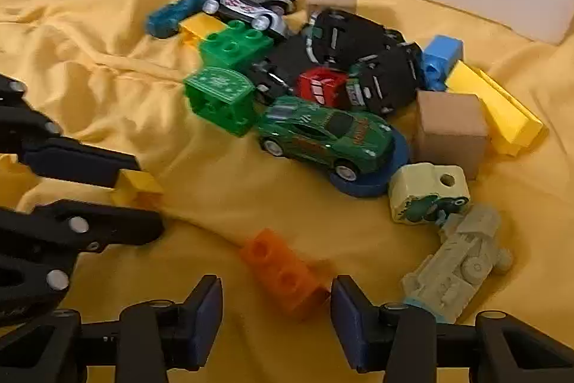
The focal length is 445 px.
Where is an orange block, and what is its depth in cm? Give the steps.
Location: (289, 273)
Edge pixels: (250, 239), (312, 307)
Size in the image = sqrt((312 - 250)**2 + (307 - 239)**2) = 92 px
True size ~ 3.6 cm
Distance = focal length * true size / size in the image = 445 * 3.6 / 92 = 17.4 cm
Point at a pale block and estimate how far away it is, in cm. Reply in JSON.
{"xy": [425, 193], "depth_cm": 16.7}
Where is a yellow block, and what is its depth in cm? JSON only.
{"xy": [137, 190], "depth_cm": 18.3}
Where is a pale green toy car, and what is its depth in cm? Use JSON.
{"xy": [454, 265], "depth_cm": 15.4}
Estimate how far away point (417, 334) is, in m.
0.09
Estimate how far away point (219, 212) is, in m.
0.19
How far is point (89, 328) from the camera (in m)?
0.09
